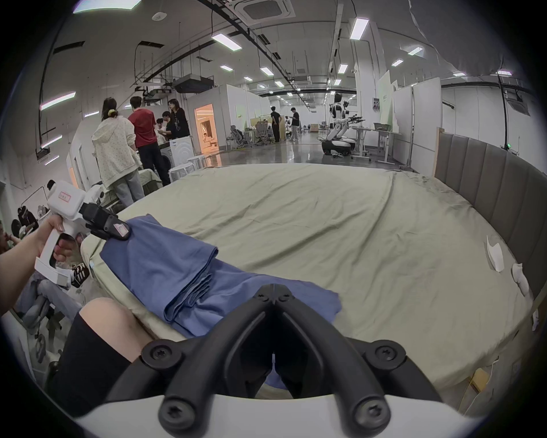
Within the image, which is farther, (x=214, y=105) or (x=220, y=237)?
(x=214, y=105)

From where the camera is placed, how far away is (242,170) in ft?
3.450

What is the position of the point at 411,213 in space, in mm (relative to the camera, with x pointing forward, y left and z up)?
(431, -475, 18)

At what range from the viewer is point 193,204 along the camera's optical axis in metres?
0.637

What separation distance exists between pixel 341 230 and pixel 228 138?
7051mm

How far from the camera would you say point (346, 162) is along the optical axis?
10.205ft

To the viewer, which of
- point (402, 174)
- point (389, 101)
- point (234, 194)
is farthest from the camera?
point (389, 101)

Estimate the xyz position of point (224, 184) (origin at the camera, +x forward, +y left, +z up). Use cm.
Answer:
(82.6, 25.8, 18.4)

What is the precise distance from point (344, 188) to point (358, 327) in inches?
22.41

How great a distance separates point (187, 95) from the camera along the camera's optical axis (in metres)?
5.689

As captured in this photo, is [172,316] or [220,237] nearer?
[172,316]

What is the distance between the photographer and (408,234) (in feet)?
1.131

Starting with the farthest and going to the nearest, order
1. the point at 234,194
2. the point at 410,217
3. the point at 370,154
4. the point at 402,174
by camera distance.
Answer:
1. the point at 370,154
2. the point at 402,174
3. the point at 234,194
4. the point at 410,217

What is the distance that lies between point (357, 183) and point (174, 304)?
0.793m

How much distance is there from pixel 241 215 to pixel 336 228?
28.5 cm

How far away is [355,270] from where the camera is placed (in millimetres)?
283

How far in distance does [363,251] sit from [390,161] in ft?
13.114

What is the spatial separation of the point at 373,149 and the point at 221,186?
18.352 feet

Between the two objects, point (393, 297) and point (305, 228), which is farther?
point (305, 228)

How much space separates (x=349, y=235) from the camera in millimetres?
376

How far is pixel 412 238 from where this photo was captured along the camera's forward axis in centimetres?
32.9

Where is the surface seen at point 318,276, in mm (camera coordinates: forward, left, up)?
(285, -83, -107)

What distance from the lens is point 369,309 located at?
208 mm
